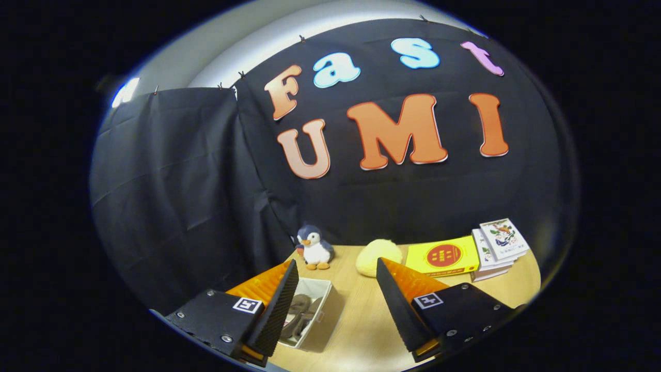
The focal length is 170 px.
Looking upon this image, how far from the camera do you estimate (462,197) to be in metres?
0.56

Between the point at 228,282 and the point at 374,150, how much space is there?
1116 mm

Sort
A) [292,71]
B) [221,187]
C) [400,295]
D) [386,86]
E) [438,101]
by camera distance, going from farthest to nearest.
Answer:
[221,187]
[292,71]
[386,86]
[438,101]
[400,295]

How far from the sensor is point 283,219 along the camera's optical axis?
1075 mm

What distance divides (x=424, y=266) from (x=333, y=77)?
3.148 feet

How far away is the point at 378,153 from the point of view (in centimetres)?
66.9

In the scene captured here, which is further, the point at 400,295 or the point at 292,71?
the point at 292,71

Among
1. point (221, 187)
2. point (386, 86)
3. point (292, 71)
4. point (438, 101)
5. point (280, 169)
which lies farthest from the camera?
point (280, 169)

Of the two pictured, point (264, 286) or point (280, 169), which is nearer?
point (264, 286)

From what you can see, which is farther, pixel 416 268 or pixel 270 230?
pixel 270 230

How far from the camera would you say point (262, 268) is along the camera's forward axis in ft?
3.10

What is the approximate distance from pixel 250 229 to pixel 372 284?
814 mm

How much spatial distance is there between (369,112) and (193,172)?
0.94 meters

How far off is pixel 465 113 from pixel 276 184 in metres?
1.09

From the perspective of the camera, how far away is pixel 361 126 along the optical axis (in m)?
0.66

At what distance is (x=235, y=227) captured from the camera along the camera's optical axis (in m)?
0.86

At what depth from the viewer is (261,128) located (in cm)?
91.4

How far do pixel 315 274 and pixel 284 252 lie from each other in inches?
20.37

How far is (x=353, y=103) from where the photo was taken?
24.75 inches

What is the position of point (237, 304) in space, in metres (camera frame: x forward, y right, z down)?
(0.061, -0.054, 0.070)

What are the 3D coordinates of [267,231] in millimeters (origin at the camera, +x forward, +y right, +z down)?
(1019, -448, 286)

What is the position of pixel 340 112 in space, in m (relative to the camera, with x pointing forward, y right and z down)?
(0.671, 0.020, -0.404)

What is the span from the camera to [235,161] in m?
0.93
